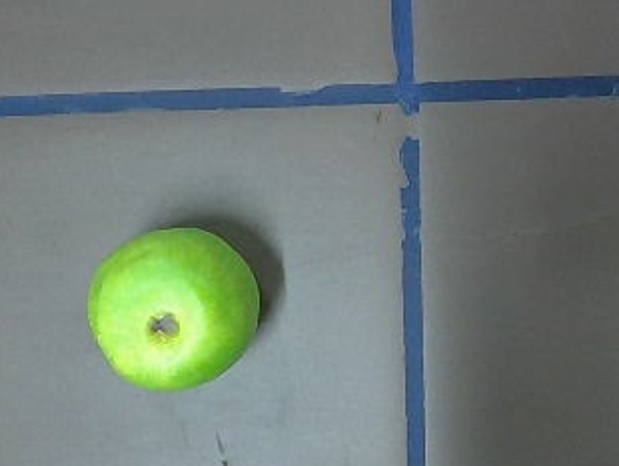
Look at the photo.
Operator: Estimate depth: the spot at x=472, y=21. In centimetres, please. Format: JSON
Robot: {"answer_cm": 45.6}
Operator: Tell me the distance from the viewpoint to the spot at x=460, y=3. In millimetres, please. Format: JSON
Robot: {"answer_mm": 456}
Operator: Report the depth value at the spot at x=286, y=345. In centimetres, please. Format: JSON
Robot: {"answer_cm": 49.2}
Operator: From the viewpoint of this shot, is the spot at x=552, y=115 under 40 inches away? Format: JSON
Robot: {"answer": true}
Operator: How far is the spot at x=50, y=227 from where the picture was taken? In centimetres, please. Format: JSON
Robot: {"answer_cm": 49.9}
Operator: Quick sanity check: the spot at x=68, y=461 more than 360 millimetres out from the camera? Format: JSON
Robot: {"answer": true}
